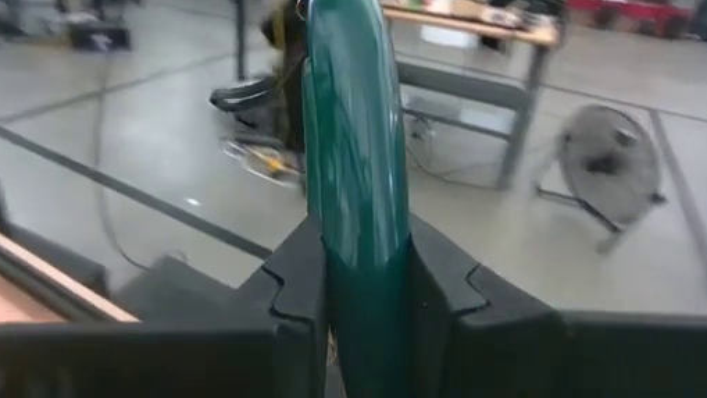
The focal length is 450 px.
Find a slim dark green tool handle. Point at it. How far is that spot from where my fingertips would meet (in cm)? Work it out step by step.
Where the fingertips would meet: pixel (356, 228), depth ≈ 10.9 cm
Slim dark green tool handle: pixel (359, 196), depth ≈ 8.4 cm
Ahead = object depth − fingertip depth = 8.4 − 10.9 = -2.5 cm
Right of the fingertips ≈ -0.2 cm
Down from the fingertips ≈ -1.0 cm
Straight-line distance = √(ahead² + right² + down²) = √((-2.5)² + (-0.2)² + (-1.0)²) = 2.7 cm
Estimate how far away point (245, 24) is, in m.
3.136
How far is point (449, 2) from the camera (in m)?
2.530
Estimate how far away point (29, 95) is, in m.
3.121
